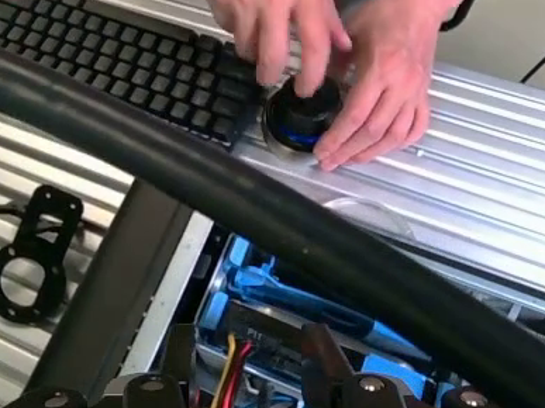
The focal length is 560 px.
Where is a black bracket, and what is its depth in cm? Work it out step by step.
Location: (52, 214)
Edges: (27, 205), (42, 318)
Size in the image = sqrt((42 - 27)**2 + (318 - 205)**2) = 114 px
True size ~ 8.6 cm
Depth = focal length * true size / size in the image = 560 * 8.6 / 114 = 42.2 cm
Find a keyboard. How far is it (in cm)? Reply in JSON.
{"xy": [180, 75], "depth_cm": 48.5}
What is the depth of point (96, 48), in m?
0.509
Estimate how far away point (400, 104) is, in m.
0.412
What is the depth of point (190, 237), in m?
0.263
